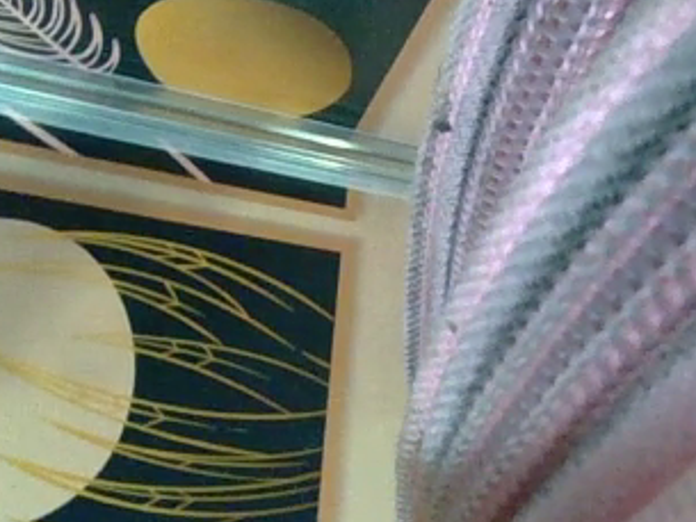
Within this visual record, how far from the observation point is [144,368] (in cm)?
75.5

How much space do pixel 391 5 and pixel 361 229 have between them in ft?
0.774

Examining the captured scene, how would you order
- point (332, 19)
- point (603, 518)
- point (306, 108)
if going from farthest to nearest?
point (306, 108), point (332, 19), point (603, 518)

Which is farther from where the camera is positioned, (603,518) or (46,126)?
(46,126)

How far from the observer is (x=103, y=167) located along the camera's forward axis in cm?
81.0

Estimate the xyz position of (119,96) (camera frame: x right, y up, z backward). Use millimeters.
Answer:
(-197, 143, -813)

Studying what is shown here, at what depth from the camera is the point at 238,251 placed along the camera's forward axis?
816 mm

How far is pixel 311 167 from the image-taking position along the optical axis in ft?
2.791

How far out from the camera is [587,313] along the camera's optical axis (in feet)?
0.225

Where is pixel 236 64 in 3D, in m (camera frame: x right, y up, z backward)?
(-0.093, 0.166, -0.778)

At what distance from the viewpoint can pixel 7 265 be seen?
75.6 cm

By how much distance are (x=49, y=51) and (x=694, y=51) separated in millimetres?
787

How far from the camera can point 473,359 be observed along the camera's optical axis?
78 mm

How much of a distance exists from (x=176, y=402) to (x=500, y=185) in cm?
69.8

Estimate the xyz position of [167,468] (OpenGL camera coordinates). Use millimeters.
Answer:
(-142, -165, -730)

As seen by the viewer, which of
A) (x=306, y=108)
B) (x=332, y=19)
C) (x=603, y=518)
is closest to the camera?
(x=603, y=518)

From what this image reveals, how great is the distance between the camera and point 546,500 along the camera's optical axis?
71 mm

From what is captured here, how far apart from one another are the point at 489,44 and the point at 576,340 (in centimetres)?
3.2

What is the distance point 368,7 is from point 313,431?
1.149 feet

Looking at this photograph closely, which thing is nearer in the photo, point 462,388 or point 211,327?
point 462,388

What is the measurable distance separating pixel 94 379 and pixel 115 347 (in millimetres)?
31

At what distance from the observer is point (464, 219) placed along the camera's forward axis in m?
0.088

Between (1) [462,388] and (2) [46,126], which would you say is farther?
(2) [46,126]
